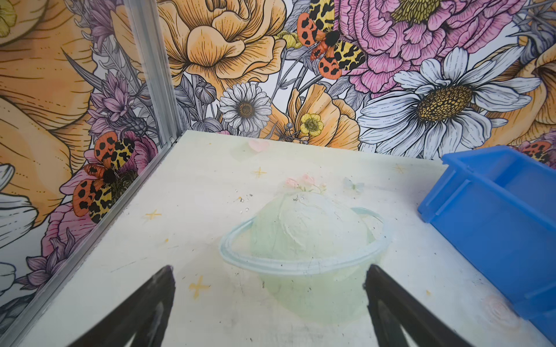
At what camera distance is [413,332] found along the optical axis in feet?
0.219

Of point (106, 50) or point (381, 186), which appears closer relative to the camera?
point (106, 50)

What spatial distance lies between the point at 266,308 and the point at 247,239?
0.288 feet

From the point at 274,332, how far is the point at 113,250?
0.227 metres

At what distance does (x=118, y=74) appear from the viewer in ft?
1.131

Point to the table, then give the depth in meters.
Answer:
(180, 229), 0.289 meters

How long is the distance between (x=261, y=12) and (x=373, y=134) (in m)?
0.359

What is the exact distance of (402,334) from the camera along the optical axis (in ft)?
0.263

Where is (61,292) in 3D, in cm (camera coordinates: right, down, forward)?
(-23.6, 13.2, 21.9)

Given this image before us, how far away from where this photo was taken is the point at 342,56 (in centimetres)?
40.0

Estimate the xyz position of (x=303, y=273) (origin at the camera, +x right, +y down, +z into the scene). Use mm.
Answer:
(41, 130, 257)

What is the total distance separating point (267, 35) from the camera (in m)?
0.392

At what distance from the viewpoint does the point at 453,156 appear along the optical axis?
292 millimetres

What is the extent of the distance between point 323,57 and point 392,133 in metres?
0.247

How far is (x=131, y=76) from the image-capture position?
376mm

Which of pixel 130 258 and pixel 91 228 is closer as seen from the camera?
pixel 130 258

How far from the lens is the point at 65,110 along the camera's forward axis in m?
0.264

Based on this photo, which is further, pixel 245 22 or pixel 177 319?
pixel 245 22
